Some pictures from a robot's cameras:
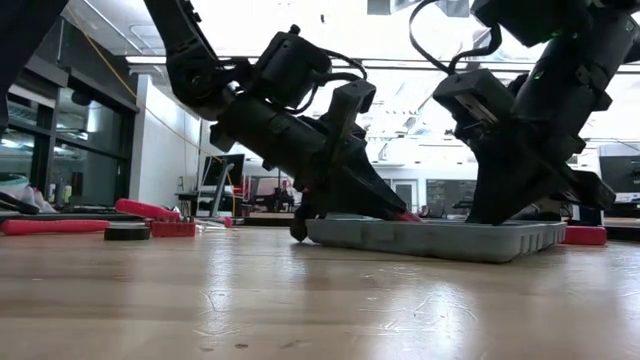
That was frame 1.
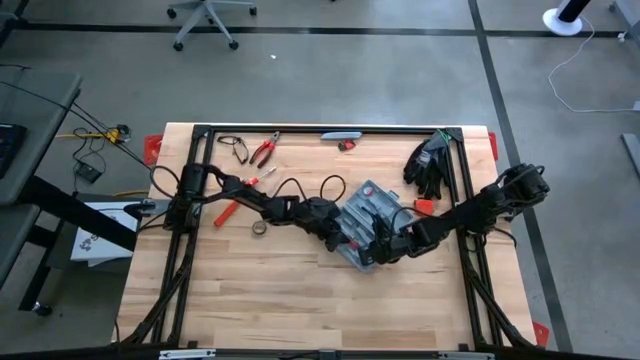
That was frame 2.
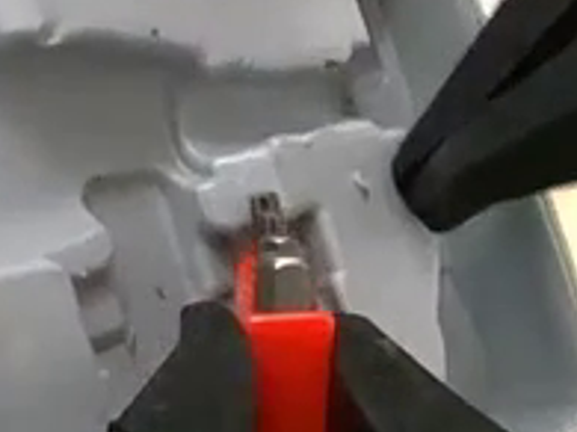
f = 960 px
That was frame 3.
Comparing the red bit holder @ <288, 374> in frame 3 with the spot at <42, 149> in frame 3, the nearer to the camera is the red bit holder @ <288, 374> in frame 3.
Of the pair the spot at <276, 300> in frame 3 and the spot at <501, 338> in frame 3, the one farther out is the spot at <501, 338> in frame 3.
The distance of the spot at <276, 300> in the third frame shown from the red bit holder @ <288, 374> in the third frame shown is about 1.8 centimeters.
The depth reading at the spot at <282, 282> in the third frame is 11.7 centimeters.
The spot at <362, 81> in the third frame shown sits 19.0 centimeters from the camera.
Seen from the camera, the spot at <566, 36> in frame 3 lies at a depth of 15.8 centimeters.
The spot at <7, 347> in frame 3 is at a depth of 10.5 centimeters.
